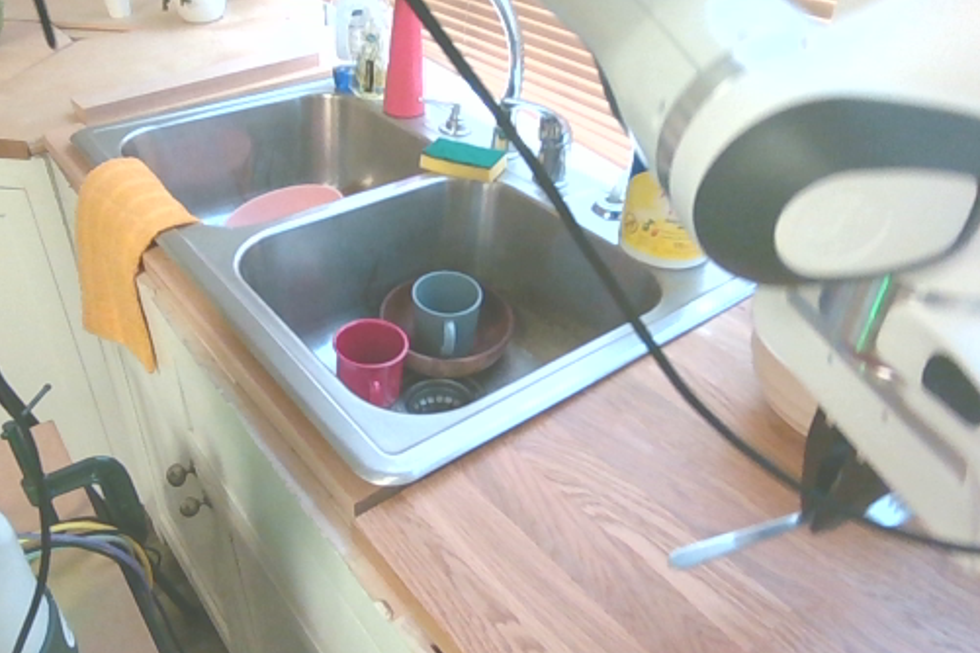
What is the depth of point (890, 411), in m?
0.387
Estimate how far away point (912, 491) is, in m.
0.381
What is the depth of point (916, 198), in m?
0.275
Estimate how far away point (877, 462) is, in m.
0.404
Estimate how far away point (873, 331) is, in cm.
35.6
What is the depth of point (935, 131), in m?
0.268
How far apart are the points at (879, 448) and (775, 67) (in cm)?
22.4
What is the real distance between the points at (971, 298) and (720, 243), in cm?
11.9
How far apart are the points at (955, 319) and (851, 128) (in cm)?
12.3
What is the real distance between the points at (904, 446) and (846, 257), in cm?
14.8
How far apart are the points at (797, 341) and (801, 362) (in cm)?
1.3
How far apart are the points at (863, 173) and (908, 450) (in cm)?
18.3
